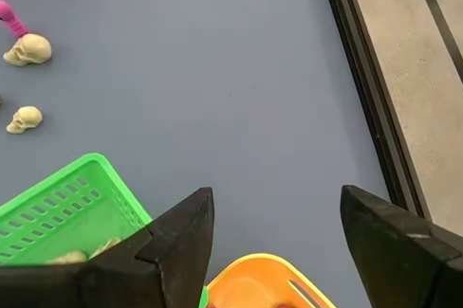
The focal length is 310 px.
**Question:** The cream skull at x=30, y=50 remains still. In the picture, must the green tray at x=79, y=209 travel down or up to get to it?
**Answer:** up

**Question:** What's the sideways direction that gets the gripper in line with the green tray at x=79, y=209?
**Answer:** left

**Question:** In the direction the gripper is pointing, would moving 2 inches take the fingertips beyond the green tray at x=79, y=209? (yes/no)
**Answer:** no

**Question:** To sit in the horizontal centre of the image, should the cream skull move right or left?
**Answer:** right

